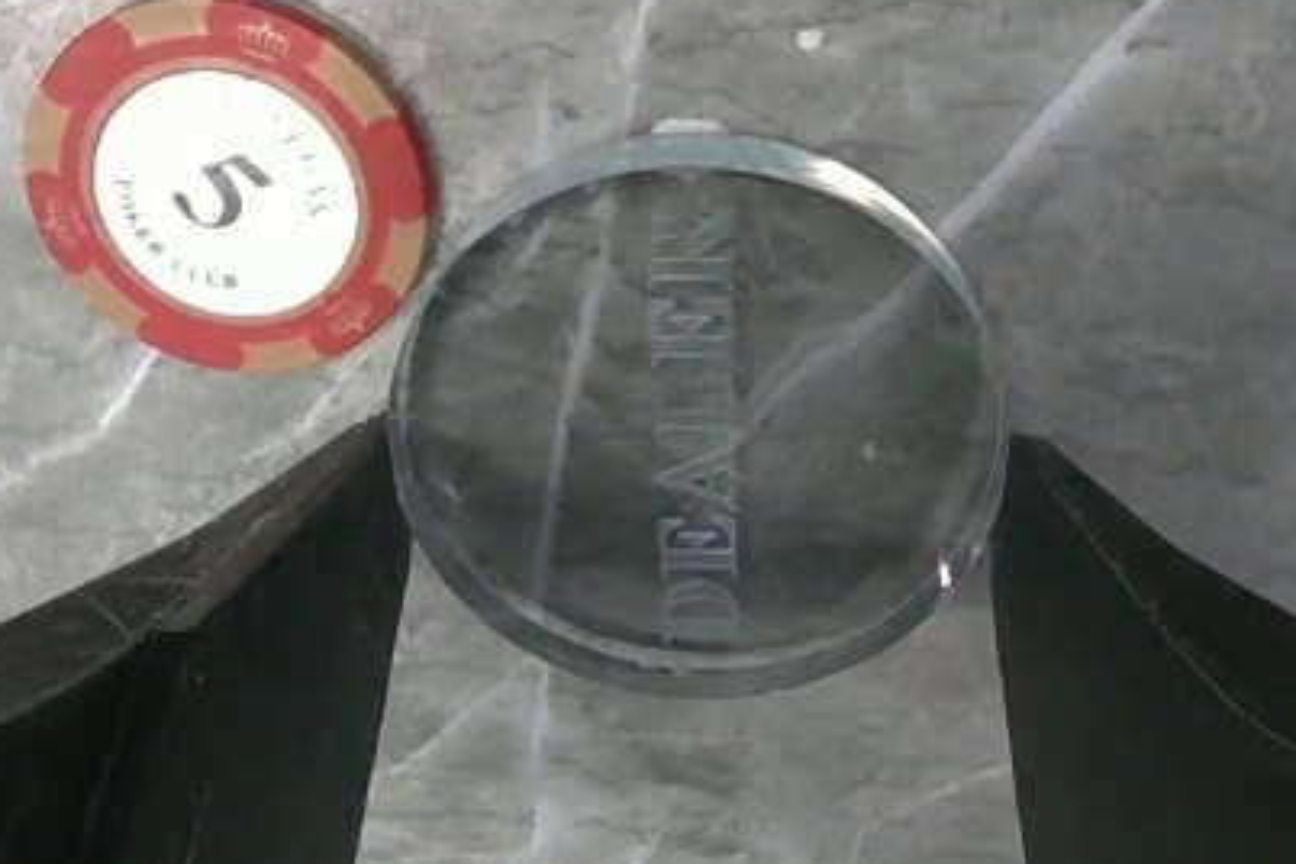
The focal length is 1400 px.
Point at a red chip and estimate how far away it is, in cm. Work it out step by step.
Position in the image: (230, 178)
Edges: (82, 33), (378, 330)
Size in the image = √((378 - 82)² + (330 - 33)²) = 419 px
Real size ≈ 4.0 cm
Distance = focal length × real size / size in the image = 1400 × 4.0 / 419 = 13.4 cm
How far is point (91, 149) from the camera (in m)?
0.137
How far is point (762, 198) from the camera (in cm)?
14.1
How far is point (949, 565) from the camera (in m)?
0.158
